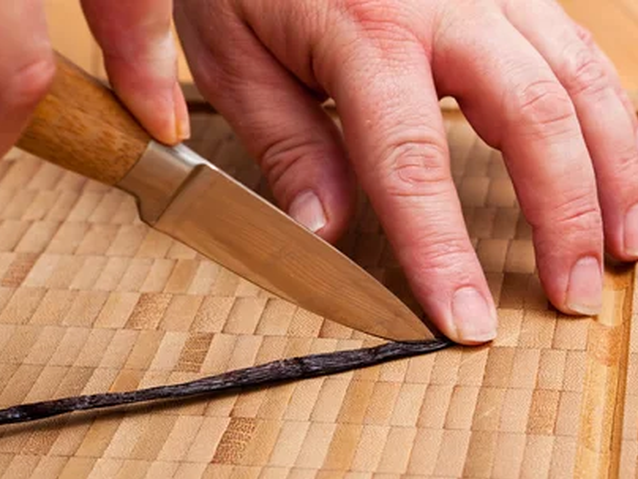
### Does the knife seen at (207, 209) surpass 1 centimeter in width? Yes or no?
Yes

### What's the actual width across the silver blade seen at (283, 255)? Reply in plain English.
Approximately 2.0 centimeters.

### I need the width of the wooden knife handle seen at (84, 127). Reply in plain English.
Somewhere near 2.3 centimeters.

